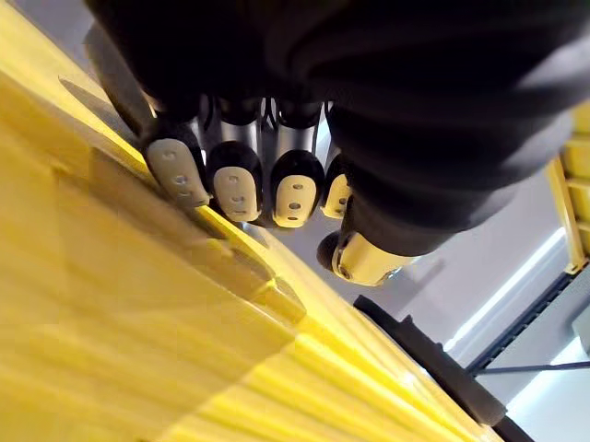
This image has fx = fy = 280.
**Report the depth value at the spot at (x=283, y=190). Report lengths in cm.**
Maybe 11 cm.

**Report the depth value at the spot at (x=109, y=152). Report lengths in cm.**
Maybe 9 cm.

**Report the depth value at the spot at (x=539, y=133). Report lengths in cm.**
Maybe 5 cm.

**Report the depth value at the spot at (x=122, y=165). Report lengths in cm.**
Maybe 9 cm.

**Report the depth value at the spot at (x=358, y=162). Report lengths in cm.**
Maybe 7 cm.

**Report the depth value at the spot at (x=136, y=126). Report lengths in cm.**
Maybe 14 cm.

